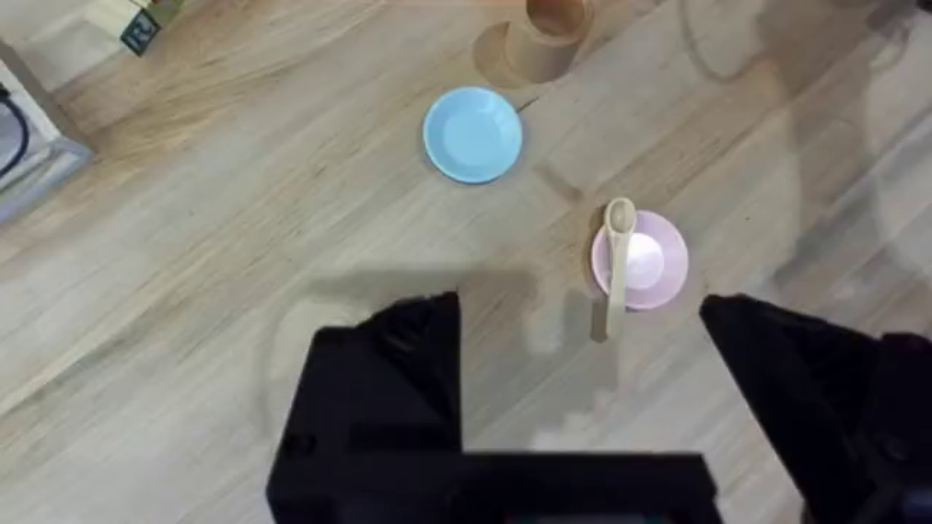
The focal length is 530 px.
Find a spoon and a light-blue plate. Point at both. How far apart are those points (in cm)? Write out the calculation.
Spoon: at (619, 210), depth ≈ 42.3 cm
Light-blue plate: at (471, 121), depth ≈ 43.1 cm
Difference in the image plane ≈ 13.9 cm
Depth difference = 43.1 - 42.3 = 0.8 cm
Distance = √(difference in the image plane² + depth difference²) = √(13.9² + 0.8²) = 13.9 cm
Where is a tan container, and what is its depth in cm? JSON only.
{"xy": [548, 31], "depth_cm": 40.7}
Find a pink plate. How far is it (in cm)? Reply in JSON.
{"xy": [658, 256], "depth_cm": 42.9}
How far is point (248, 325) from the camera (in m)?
0.400
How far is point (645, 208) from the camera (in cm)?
43.9
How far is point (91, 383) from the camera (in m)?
0.385
